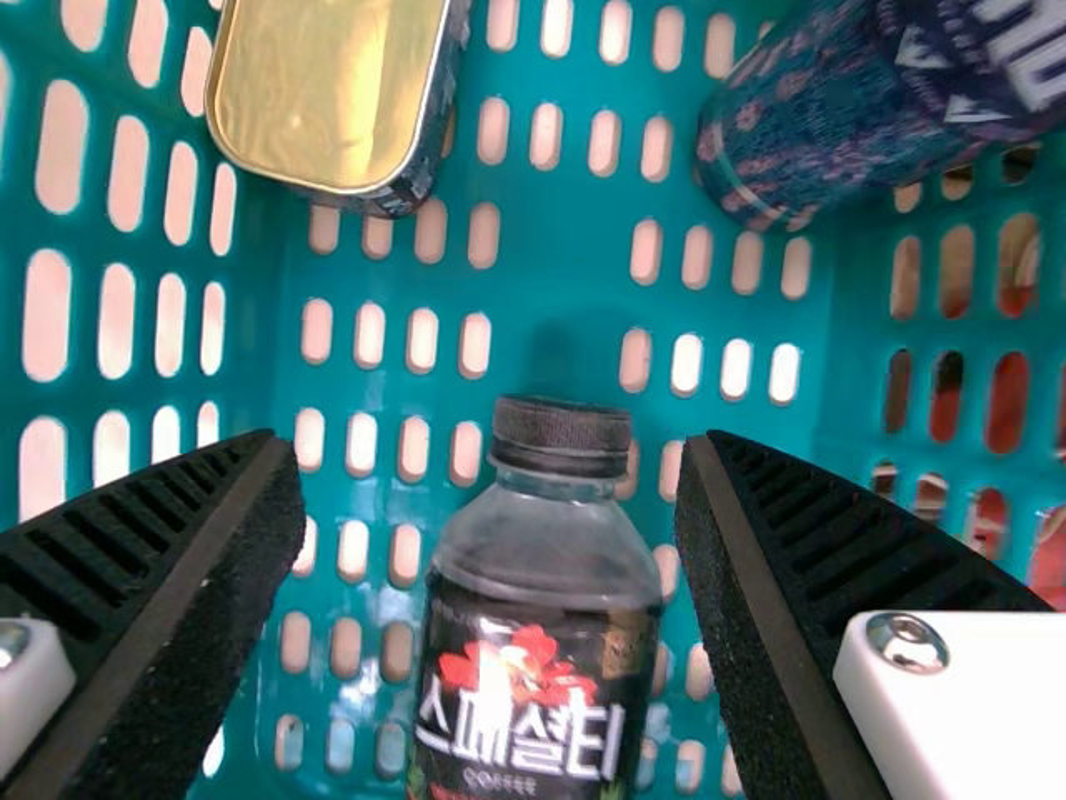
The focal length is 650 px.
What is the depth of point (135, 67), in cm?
14.4
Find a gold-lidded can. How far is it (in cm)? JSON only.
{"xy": [330, 92], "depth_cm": 16.5}
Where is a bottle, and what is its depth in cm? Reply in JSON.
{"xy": [545, 595], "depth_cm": 16.0}
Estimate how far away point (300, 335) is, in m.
0.217
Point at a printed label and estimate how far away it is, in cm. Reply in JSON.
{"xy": [535, 692], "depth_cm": 15.9}
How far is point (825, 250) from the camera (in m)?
0.224
